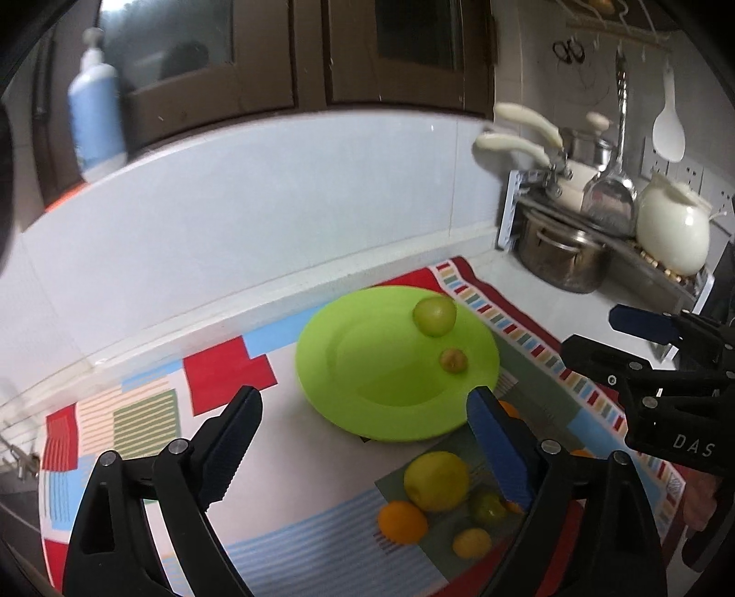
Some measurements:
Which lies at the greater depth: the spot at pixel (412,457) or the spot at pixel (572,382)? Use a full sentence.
Of the spot at pixel (412,457) and the spot at pixel (572,382), the one with the larger depth is the spot at pixel (572,382).
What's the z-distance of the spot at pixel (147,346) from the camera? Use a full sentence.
The distance between the lens and the spot at pixel (147,346) is 274 millimetres.
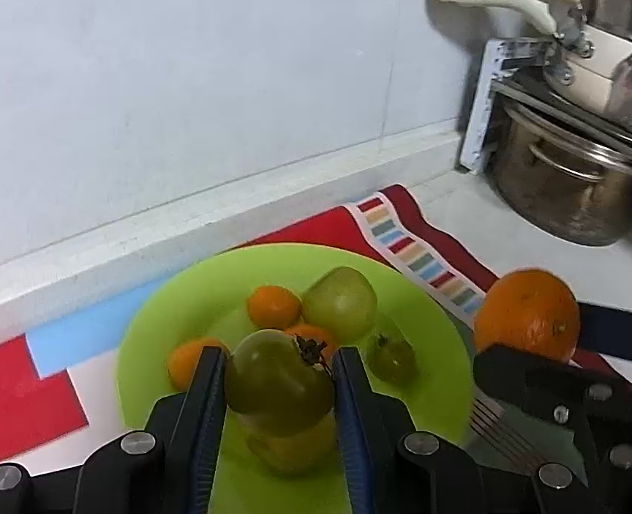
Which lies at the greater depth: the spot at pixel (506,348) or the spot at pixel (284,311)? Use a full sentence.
Of the spot at pixel (506,348) and the spot at pixel (284,311), the one with the larger depth is the spot at pixel (284,311).
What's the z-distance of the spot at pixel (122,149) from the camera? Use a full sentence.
The distance between the lens and the spot at pixel (122,149) is 268 millimetres.
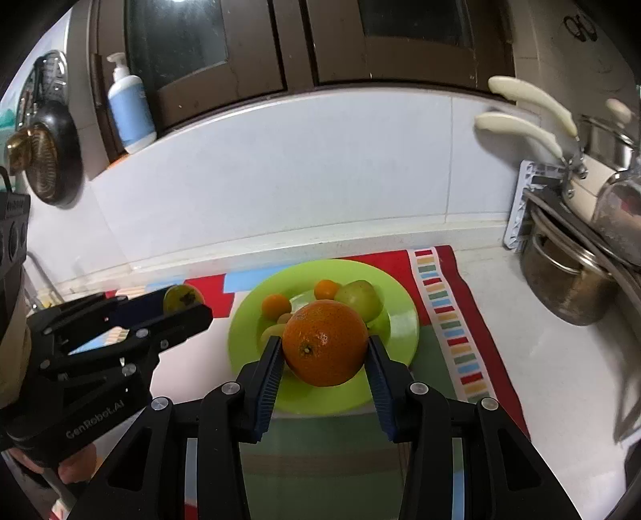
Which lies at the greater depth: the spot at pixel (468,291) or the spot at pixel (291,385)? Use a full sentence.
Of the spot at pixel (468,291) and the spot at pixel (291,385), the one with the larger depth is the spot at pixel (468,291).
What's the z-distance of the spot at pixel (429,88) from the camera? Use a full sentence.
The distance between the lens and the spot at pixel (429,88) is 266 millimetres.
